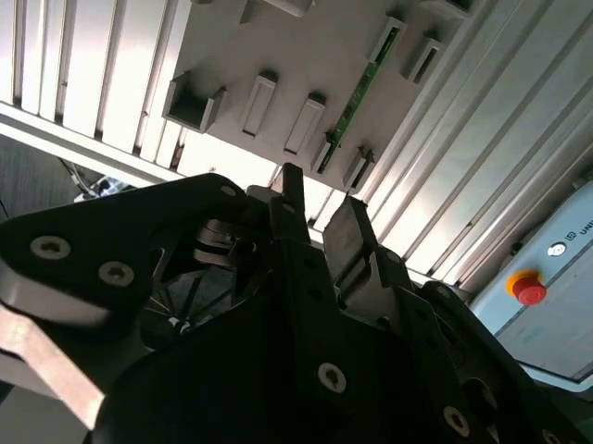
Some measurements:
Q1. Which lies at the greater depth: the ram at (356, 93) or the surface at (45, 164)? Answer in a sentence.
A1. From the camera's viewpoint, the farther of the ram at (356, 93) and the surface at (45, 164) is the surface at (45, 164).

Q2. Which lies at the greater depth: the surface at (385, 20) or the surface at (527, 198)? Answer in a sentence.
A2. From the camera's viewpoint, the farther of the surface at (385, 20) and the surface at (527, 198) is the surface at (527, 198).

Q3. Which lies at the greater depth: the surface at (408, 14) or the surface at (525, 364)? Answer in a sentence.
A3. From the camera's viewpoint, the farther of the surface at (408, 14) and the surface at (525, 364) is the surface at (525, 364).

Q4. Which lies at the greater depth: the surface at (185, 382) or the surface at (202, 140)? Answer in a sentence.
A4. From the camera's viewpoint, the farther of the surface at (185, 382) and the surface at (202, 140) is the surface at (202, 140).

